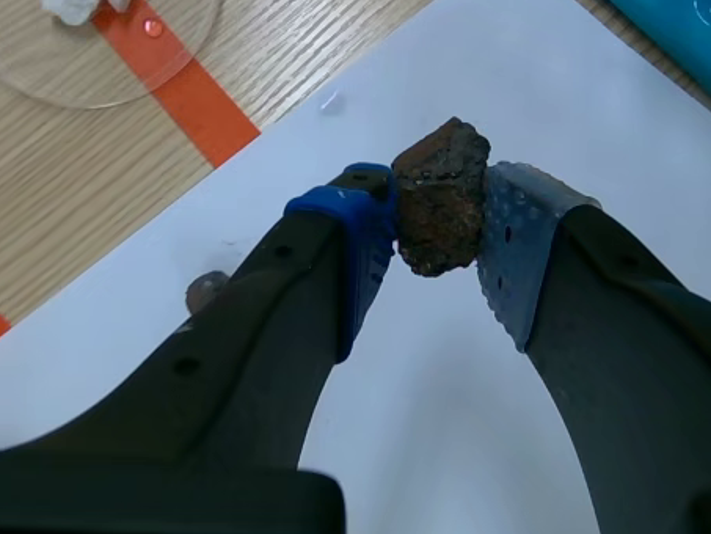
the mineral est. width: 1.9 centimeters.
the mineral depth value: 13.6 centimeters.
estimated 3D distance, the mineral located at (441, 208) to the white sheet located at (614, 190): 9.5 centimeters.
the white sheet z-depth: 20.5 centimeters.
object length the mineral: 3.6 centimeters.
